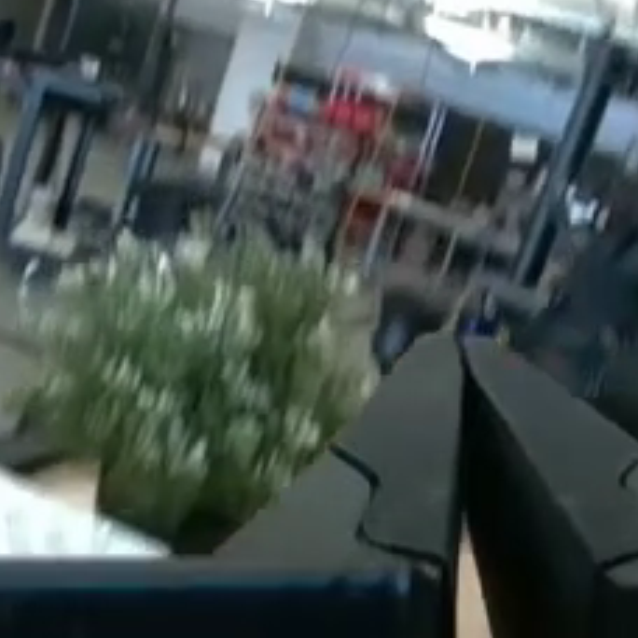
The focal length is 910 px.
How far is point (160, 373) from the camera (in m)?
0.42
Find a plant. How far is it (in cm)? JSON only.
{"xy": [205, 384], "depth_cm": 42.9}
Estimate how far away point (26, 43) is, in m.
4.50
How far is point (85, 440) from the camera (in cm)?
42.8
